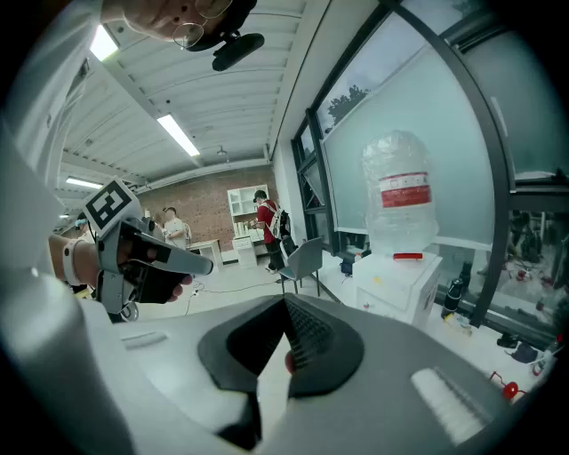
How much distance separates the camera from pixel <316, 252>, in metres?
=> 1.335 m.
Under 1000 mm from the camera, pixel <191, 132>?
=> No.
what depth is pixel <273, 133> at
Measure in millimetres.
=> 2465 mm.
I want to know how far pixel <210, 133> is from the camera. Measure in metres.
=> 2.047 m.
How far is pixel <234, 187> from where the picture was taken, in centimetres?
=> 333.8 cm.
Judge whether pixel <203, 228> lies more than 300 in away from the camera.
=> No.
